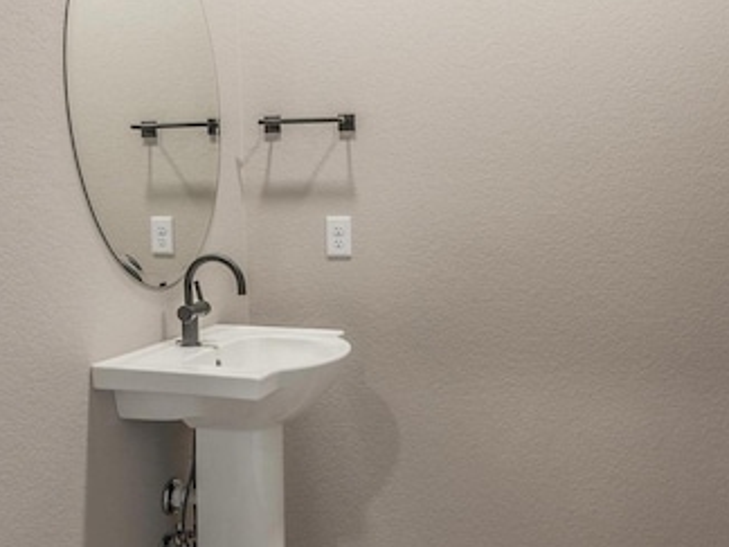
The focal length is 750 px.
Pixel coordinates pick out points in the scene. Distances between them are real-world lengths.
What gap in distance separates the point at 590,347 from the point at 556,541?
1.92 feet

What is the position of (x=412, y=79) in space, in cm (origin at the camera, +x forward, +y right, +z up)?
(222, 15, 56)

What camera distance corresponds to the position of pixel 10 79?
55.6 inches

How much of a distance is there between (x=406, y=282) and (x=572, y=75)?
2.45 ft

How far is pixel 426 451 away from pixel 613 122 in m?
1.09

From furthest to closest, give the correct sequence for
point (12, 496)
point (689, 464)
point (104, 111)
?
point (689, 464)
point (104, 111)
point (12, 496)

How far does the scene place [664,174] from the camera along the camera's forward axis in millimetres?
2019

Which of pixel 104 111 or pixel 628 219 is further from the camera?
pixel 628 219

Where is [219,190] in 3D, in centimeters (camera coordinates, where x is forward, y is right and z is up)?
(226, -42, 24)

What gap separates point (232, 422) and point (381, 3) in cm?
129

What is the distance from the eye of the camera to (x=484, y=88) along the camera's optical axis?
2.16 meters

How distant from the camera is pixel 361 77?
227 cm

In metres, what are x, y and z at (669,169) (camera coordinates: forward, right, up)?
(2.02, 0.83, 0.28)

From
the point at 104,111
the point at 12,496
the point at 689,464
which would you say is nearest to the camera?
the point at 12,496

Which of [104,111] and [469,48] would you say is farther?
[469,48]

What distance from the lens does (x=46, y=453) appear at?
1487 millimetres

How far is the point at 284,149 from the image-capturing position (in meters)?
2.36

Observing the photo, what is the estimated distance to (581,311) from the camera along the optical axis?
82.7 inches

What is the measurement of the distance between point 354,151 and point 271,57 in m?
0.39

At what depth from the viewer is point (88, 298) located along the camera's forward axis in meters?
1.64

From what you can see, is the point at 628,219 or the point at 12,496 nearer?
the point at 12,496

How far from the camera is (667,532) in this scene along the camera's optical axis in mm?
2045

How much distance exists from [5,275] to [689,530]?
5.99 feet
